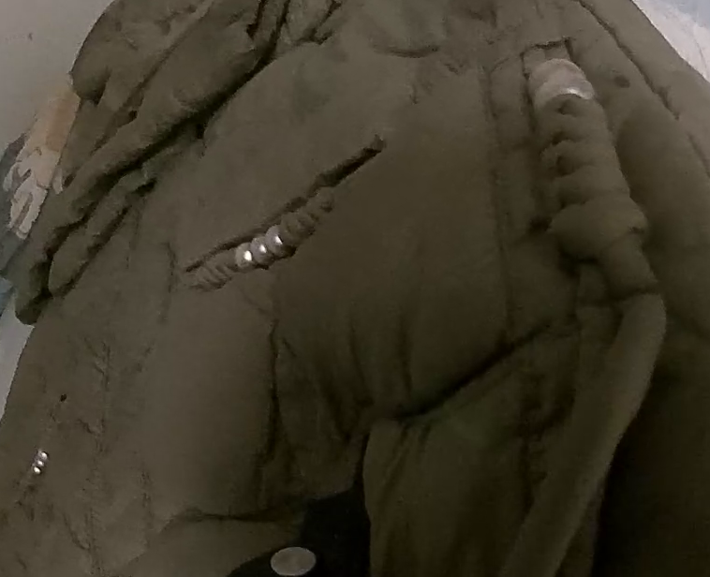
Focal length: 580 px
**Question:** Say whether the spot at (285, 379) sits closer to the lens than the jacket seen at (405, 253) does.
A: Yes B: No
**Answer:** B

**Question:** What's the z-distance of the spot at (367, 357) from the camera?
A: 0.043 meters B: 0.138 meters C: 0.077 meters D: 0.248 meters
**Answer:** B

**Question:** Need depth of the spot at (640, 506) from the camera.
A: 0.038 meters B: 0.066 meters
**Answer:** B

**Question:** What distance is the spot at (281, 225) from the camera at?
A: 0.198 meters B: 0.289 meters
**Answer:** A

**Question:** please estimate depth for the spot at (88, 26)
A: 2.504 meters B: 1.165 meters C: 0.542 meters D: 0.252 meters
**Answer:** B

**Question:** Can you see whether the spot at (7, 98) or the spot at (113, 323) is farther from the camera?
A: the spot at (113, 323) B: the spot at (7, 98)
**Answer:** B

**Question:** How far is the spot at (88, 26) located from the jacket seen at (405, 253)?
A: 1.367 meters B: 0.695 meters
**Answer:** A

